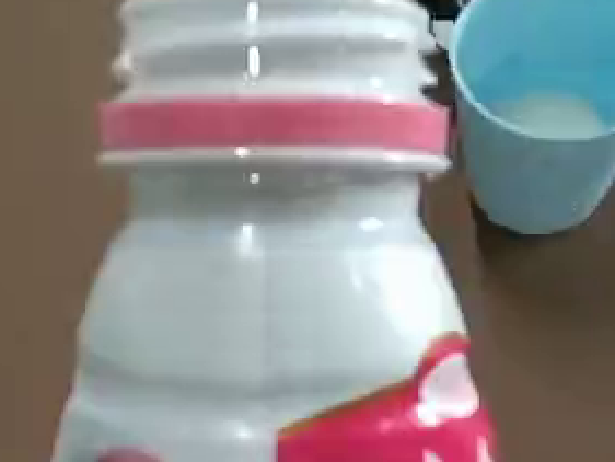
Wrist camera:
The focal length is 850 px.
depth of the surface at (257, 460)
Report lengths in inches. 3 in.
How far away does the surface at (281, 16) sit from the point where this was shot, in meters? 0.09 m.
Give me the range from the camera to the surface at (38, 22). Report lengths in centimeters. 45 cm.
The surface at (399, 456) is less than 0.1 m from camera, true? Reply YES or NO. YES.
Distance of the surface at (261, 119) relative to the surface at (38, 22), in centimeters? 40 cm.
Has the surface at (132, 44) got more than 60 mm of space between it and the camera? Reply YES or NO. YES.
